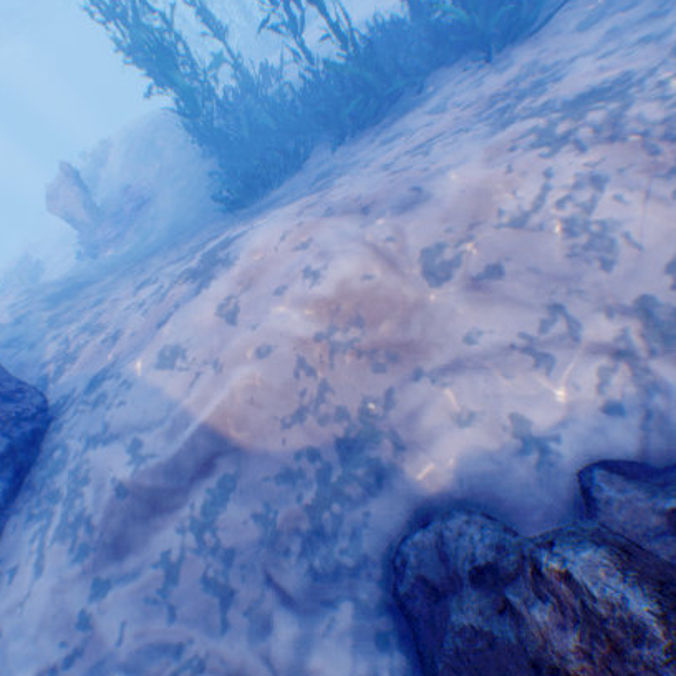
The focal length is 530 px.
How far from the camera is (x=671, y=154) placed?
5.07 meters

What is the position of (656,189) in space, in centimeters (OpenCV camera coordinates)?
(264, -125, 493)

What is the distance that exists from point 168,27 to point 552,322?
36.1 ft

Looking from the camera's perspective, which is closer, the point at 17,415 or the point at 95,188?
the point at 17,415

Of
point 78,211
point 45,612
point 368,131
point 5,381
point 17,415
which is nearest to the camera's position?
point 45,612

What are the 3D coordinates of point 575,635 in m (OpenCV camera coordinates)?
(1.00, 1.29, 2.42)

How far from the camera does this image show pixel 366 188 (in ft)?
20.7

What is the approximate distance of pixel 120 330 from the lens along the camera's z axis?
7.18 m

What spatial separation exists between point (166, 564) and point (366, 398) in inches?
91.2

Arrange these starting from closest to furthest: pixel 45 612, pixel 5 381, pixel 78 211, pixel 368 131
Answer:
pixel 45 612, pixel 5 381, pixel 368 131, pixel 78 211

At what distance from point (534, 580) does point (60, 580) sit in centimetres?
424

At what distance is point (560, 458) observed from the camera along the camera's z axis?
4.24 meters

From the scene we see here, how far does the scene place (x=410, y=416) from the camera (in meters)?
4.66

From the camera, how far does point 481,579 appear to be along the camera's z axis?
3287 mm

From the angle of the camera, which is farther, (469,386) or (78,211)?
(78,211)

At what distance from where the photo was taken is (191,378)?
5.48 meters

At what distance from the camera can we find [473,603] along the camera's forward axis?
3.10 metres

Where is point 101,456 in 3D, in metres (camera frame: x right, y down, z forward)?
(-2.51, 1.25, 5.29)

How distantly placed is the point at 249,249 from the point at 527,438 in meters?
3.75

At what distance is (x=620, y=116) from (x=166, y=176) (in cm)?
1356

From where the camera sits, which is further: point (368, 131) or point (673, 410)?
point (368, 131)

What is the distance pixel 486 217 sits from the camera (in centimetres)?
531

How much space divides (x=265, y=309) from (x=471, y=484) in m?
2.60
